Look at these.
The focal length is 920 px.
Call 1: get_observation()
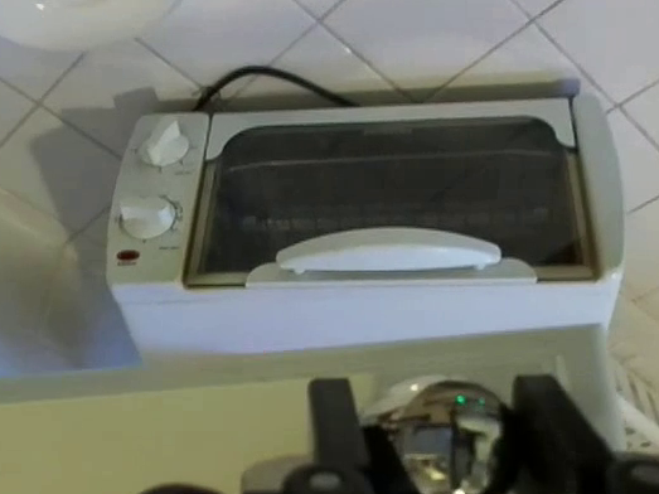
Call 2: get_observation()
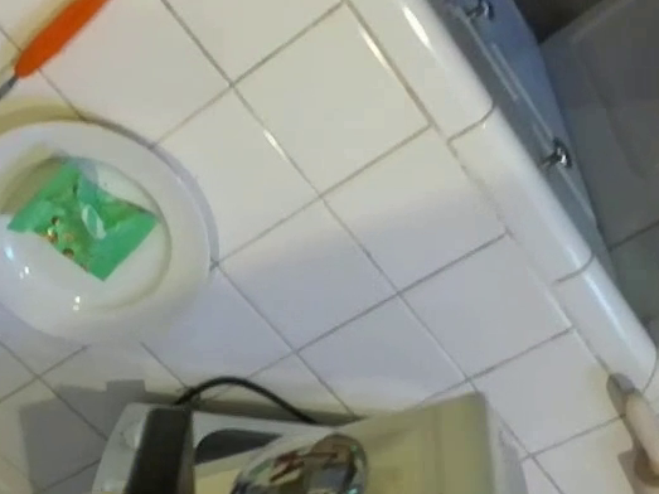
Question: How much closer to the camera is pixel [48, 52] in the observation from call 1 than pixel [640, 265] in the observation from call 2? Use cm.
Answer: 18.9 cm

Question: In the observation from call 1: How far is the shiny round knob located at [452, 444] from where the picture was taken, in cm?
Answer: 16.7 cm

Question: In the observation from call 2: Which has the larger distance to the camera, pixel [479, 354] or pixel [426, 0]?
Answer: Pixel [479, 354]

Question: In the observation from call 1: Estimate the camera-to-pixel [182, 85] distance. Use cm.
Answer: 75.0 cm

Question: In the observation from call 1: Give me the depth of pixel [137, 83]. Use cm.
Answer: 75.2 cm

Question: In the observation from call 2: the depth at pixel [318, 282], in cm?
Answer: 77.6 cm

